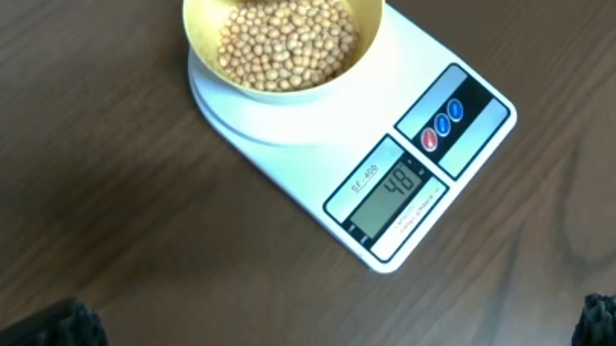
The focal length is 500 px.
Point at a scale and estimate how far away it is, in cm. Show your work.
Location: (373, 153)
Opposite edges: (274, 182), (409, 21)
Size in the image = √((409 - 274)² + (182 - 21)²) = 210 px
Real size ≈ 15.0 cm
Depth = focal length × real size / size in the image = 500 × 15.0 / 210 = 35.7 cm
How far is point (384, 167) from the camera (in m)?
0.33
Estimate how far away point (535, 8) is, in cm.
39.3
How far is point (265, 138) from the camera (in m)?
0.32
